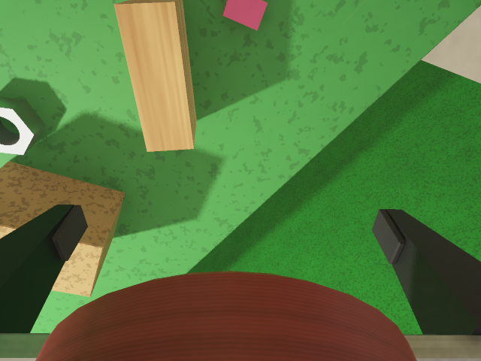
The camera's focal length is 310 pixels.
Query: which one closer to gripper, the block at pixel <245, 11> or the nut?
Result: the block
Query: Distance from the end of the fingers to the block at pixel <159, 71>, please.
Result: 11.9 centimeters
Query: Check the distance from my fingertips to the box at pixel <50, 190>.
Result: 21.6 centimeters
